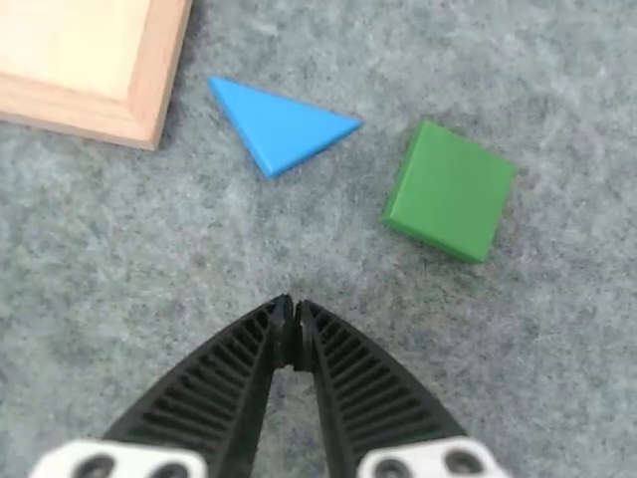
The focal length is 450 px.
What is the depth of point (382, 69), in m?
0.16
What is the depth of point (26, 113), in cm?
12.2
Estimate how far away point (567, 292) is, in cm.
16.1
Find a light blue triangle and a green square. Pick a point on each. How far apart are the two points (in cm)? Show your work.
Light blue triangle: at (282, 129), depth ~ 13.7 cm
Green square: at (450, 193), depth ~ 14.4 cm
Gap in the image plane ~ 5.7 cm
Depth gap = 14.4 - 13.7 = 0.7 cm
Straight-line distance = sqrt(gap in the image plane**2 + depth gap**2) = sqrt(5.7**2 + 0.7**2) = 5.7 cm
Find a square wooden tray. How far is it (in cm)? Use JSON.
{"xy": [87, 65], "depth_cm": 13.3}
